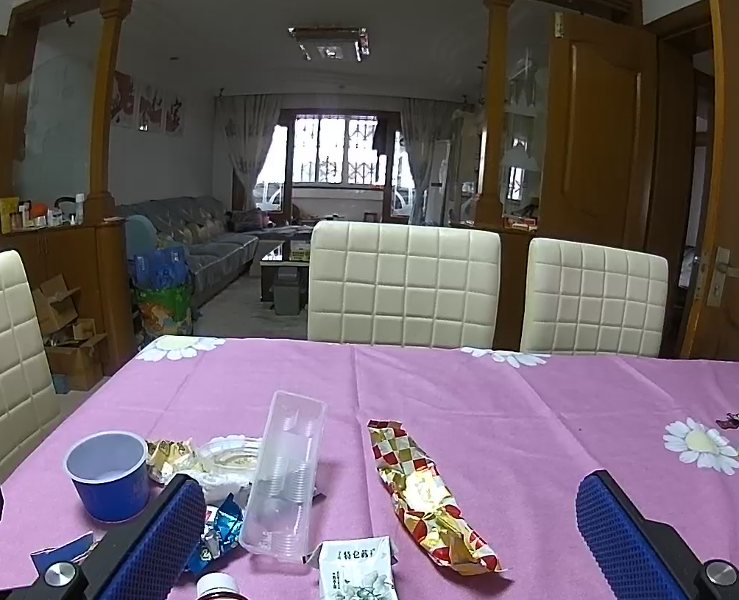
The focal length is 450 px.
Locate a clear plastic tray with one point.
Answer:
(285,476)

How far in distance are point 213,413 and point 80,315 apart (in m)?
2.15

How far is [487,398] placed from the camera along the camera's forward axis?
598 mm

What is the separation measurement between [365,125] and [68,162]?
3.47 metres

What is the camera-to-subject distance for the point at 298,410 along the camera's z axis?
0.43 metres

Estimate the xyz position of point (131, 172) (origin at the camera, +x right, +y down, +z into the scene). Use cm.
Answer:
(-213.7, -120.5, 359.9)

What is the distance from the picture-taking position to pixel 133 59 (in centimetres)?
323.9

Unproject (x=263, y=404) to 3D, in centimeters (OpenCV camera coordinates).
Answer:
(-13.3, 12.8, 54.5)

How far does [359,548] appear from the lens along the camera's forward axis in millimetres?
275

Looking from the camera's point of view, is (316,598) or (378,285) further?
(378,285)

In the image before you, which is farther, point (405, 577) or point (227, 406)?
point (227, 406)

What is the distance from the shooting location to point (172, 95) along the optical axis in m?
4.14

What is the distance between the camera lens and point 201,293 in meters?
3.34

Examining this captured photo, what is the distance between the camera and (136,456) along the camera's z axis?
363mm

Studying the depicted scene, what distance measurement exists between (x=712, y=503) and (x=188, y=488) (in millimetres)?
516

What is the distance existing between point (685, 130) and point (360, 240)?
199.1cm

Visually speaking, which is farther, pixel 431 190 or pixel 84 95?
pixel 431 190

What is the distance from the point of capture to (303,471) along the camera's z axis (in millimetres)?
379
